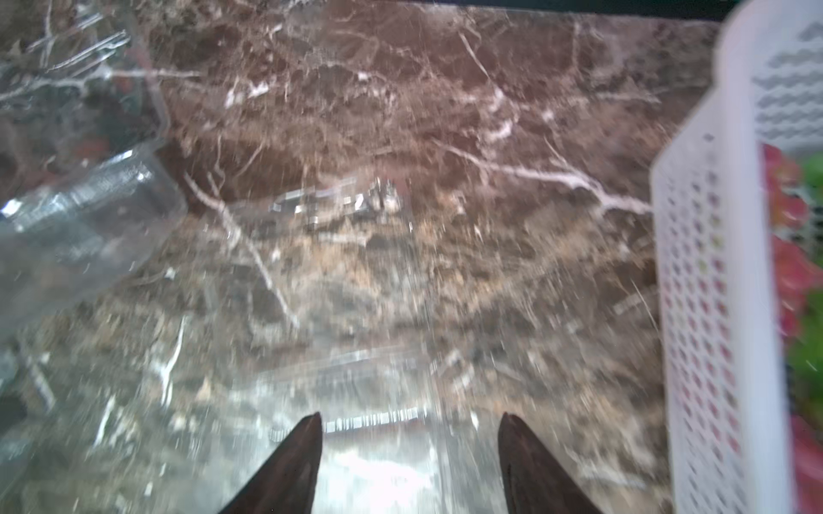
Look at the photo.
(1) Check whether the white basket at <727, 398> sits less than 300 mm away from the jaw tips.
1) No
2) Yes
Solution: 2
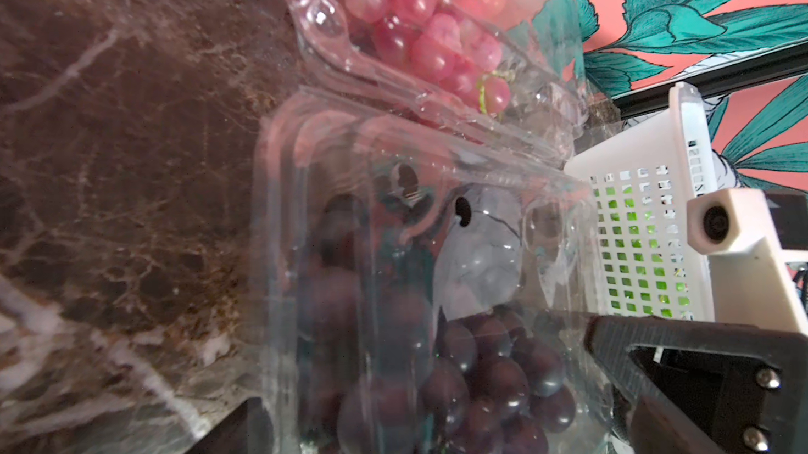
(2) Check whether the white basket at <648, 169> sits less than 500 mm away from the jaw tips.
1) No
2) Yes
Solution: 2
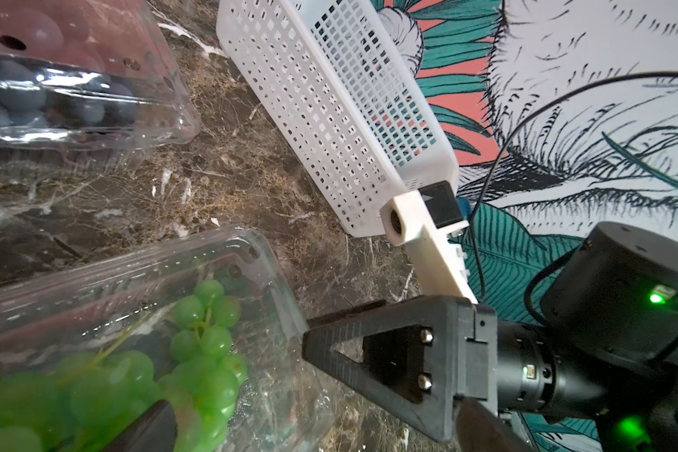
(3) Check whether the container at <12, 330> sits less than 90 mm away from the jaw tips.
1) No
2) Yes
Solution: 1
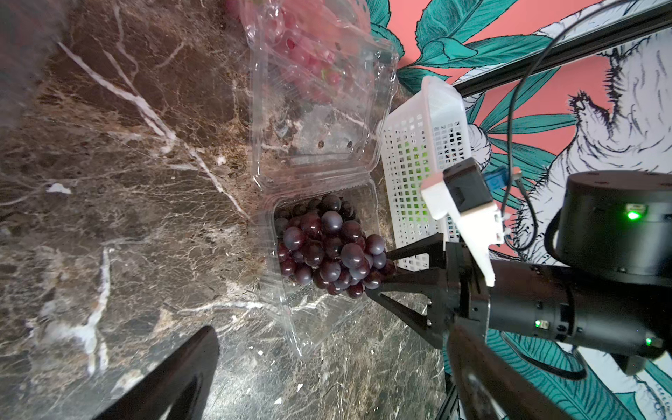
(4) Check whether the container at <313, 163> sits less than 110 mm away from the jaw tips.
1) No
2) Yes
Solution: 1
